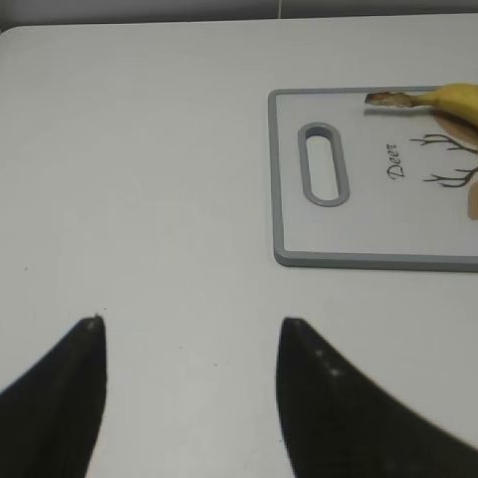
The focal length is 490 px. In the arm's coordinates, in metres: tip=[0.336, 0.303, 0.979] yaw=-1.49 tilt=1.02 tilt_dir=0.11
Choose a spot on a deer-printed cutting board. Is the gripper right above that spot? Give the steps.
Deer-printed cutting board: at (378, 230)
Going straight down, the gripper lands: below the picture
Error right in the picture ≈ 0.149 m
Error up in the picture ≈ 0.199 m
Picture right, in the arm's axes = (cos(yaw), sin(yaw)) = (cos(-1.49), sin(-1.49)) = (0.081, -0.997)
Picture up, in the arm's axes = (-sin(yaw), cos(yaw)) = (0.997, 0.081)
Move = error right × picture right + error up × picture up = 0.149 × (0.081, -0.997) + 0.199 × (0.997, 0.081) = (0.210, -0.132) m
Goal = tip + move = (0.336, 0.303) + (0.210, -0.132) = (0.546, 0.171) m
Distance to move = √(0.210² + (-0.132)²) = 0.248 m
Lined up (within 0.02 m)? 0.248 ≥ 0.02, so no
